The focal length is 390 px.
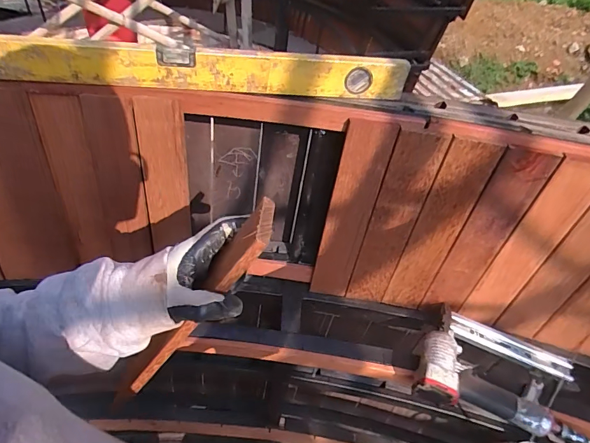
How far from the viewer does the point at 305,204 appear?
649 mm

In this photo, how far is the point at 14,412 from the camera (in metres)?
0.215

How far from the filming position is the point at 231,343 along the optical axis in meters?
0.641

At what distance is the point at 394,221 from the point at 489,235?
0.452ft

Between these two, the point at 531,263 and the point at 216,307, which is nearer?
the point at 216,307

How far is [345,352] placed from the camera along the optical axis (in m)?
0.653

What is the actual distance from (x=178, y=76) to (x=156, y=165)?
0.429 ft

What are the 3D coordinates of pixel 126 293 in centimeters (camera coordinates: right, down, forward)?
(-15.1, 6.5, 33.7)

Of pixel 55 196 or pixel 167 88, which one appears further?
pixel 55 196

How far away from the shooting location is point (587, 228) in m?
0.582

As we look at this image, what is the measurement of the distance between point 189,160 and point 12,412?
0.477 meters

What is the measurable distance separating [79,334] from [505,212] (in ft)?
1.854

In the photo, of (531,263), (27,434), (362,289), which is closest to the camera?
(27,434)

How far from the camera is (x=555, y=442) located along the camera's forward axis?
83.7cm

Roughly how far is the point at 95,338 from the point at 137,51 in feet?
1.140

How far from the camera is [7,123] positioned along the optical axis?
1.683 feet

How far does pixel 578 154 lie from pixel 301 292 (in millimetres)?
451

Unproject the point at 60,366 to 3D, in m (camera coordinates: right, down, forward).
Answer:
(-0.231, 0.143, 0.362)

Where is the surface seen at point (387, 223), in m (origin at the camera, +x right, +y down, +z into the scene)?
(0.142, 0.003, 0.625)

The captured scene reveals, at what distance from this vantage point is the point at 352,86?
550 mm

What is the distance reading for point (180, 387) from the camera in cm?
93.2

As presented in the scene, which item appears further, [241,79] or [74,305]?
[241,79]

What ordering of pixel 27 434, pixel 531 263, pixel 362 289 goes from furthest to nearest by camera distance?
pixel 362 289 → pixel 531 263 → pixel 27 434
